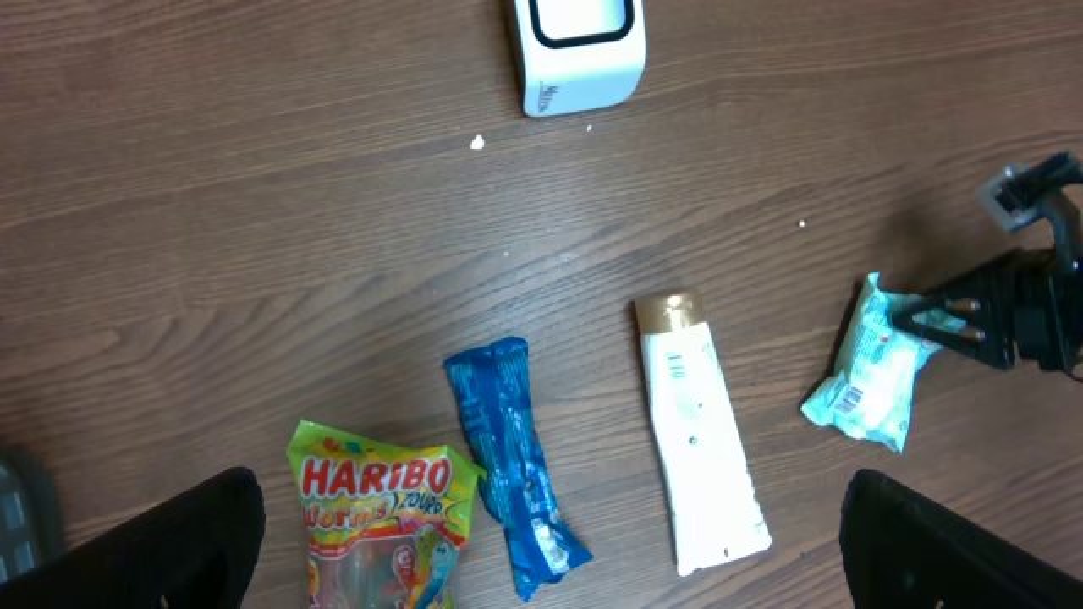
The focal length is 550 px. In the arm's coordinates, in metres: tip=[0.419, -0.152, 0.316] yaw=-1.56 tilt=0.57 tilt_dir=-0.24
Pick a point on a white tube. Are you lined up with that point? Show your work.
White tube: pixel (720, 526)
Where the gripper would land: (475, 393)
Offset right in the picture ~ 0.186 m
Offset up in the picture ~ -0.101 m
Picture right, in the arm's axes = (cos(yaw), sin(yaw)) = (cos(-1.56), sin(-1.56)) = (0.011, -1.000)
Picture up, in the arm's axes = (-sin(yaw), cos(yaw)) = (1.000, 0.011)
Move = offset right * picture right + offset up * picture up = 0.186 * (0.011, -1.000) + (-0.101) * (1.000, 0.011) = (-0.099, -0.187) m
New position = tip + move = (0.419, -0.152) + (-0.099, -0.187) = (0.320, -0.339) m
Length of the move = sqrt((-0.099)**2 + (-0.187)**2) = 0.212 m
Lined up (within 0.02 m)? 0.212 >= 0.02, so no
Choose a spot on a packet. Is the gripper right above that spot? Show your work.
Packet: pixel (384, 493)
Where the gripper would land: (475, 393)
Offset right in the picture ~ -0.059 m
Offset up in the picture ~ -0.065 m
Picture right, in the arm's axes = (cos(yaw), sin(yaw)) = (cos(-1.56), sin(-1.56)) = (0.011, -1.000)
Picture up, in the arm's axes = (-sin(yaw), cos(yaw)) = (1.000, 0.011)
Move = offset right * picture right + offset up * picture up = -0.059 * (0.011, -1.000) + (-0.065) * (1.000, 0.011) = (-0.066, 0.058) m
New position = tip + move = (0.419, -0.152) + (-0.066, 0.058) = (0.353, -0.094) m
Length of the move = sqrt((-0.066)**2 + 0.058**2) = 0.088 m
Lined up (within 0.02 m)? 0.088 >= 0.02, so no
